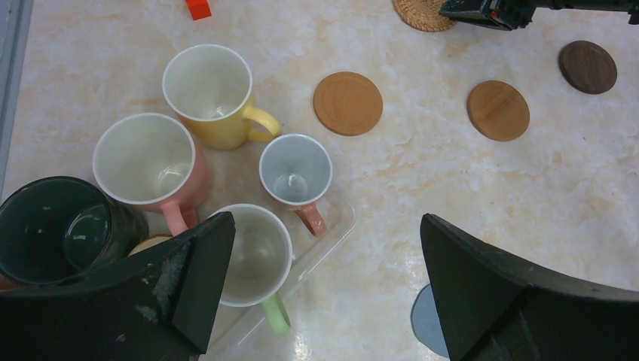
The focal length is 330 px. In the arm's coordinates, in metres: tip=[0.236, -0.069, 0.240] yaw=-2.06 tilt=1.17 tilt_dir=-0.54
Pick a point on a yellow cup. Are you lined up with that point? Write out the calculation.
Yellow cup: at (207, 79)
Where the gripper would land if lowered vertically: (300, 257)
Gap right in the picture ≈ -0.105 m
Gap up in the picture ≈ 0.178 m
Picture right, in the arm's axes = (cos(yaw), sin(yaw)) = (cos(-2.06), sin(-2.06)) = (-0.470, -0.883)
Picture up, in the arm's axes = (-sin(yaw), cos(yaw)) = (0.883, -0.470)
Move = gap right × picture right + gap up × picture up = -0.105 × (-0.470, -0.883) + 0.178 × (0.883, -0.470) = (0.207, 0.009) m
New position = tip + move = (0.236, -0.069) + (0.207, 0.009) = (0.443, -0.060) m
Distance to move = √(0.207² + 0.009²) = 0.207 m
Lined up (within 0.02 m)? 0.207 ≥ 0.02, so no
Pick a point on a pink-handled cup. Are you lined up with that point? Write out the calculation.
Pink-handled cup: at (151, 174)
Where the gripper would land if lowered vertically: (300, 257)
Gap right in the picture ≈ -0.169 m
Gap up in the picture ≈ 0.087 m
Picture right, in the arm's axes = (cos(yaw), sin(yaw)) = (cos(-2.06), sin(-2.06)) = (-0.470, -0.883)
Picture up, in the arm's axes = (-sin(yaw), cos(yaw)) = (0.883, -0.470)
Move = gap right × picture right + gap up × picture up = -0.169 × (-0.470, -0.883) + 0.087 × (0.883, -0.470) = (0.156, 0.108) m
New position = tip + move = (0.236, -0.069) + (0.156, 0.108) = (0.392, 0.039) m
Distance to move = √(0.156² + 0.108²) = 0.190 m
Lined up (within 0.02 m)? 0.190 ≥ 0.02, so no
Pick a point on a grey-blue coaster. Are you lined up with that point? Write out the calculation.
Grey-blue coaster: at (424, 317)
Where the gripper would land if lowered vertically: (300, 257)
Gap right in the picture ≈ 0.140 m
Gap up in the picture ≈ -0.066 m
Picture right, in the arm's axes = (cos(yaw), sin(yaw)) = (cos(-2.06), sin(-2.06)) = (-0.470, -0.883)
Picture up, in the arm's axes = (-sin(yaw), cos(yaw)) = (0.883, -0.470)
Move = gap right × picture right + gap up × picture up = 0.140 × (-0.470, -0.883) + (-0.066) × (0.883, -0.470) = (-0.124, -0.093) m
New position = tip + move = (0.236, -0.069) + (-0.124, -0.093) = (0.112, -0.162) m
Distance to move = √((-0.124)² + (-0.093)²) = 0.155 m
Lined up (within 0.02 m)? 0.155 ≥ 0.02, so no
